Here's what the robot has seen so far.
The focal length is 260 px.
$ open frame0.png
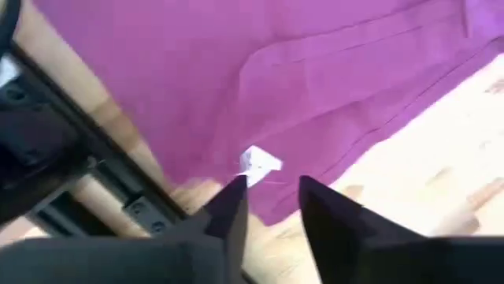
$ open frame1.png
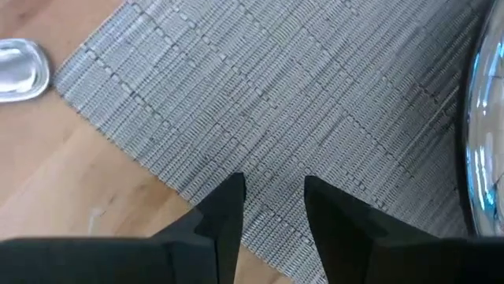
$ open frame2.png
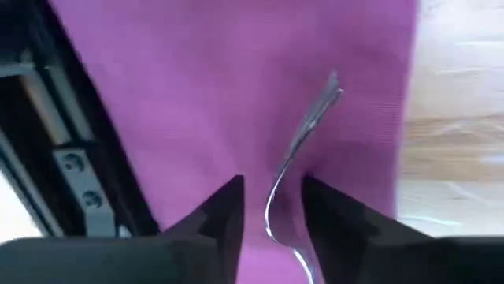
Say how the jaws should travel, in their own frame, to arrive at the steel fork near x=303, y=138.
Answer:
0.4 inches right, 0.9 inches up and 0.1 inches back to reach the steel fork near x=303, y=138.
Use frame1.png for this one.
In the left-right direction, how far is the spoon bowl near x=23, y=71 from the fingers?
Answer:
For the spoon bowl near x=23, y=71: 3.5 inches left.
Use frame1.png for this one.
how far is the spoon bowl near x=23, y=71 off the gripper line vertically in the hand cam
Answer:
I'd say 1.9 inches up.
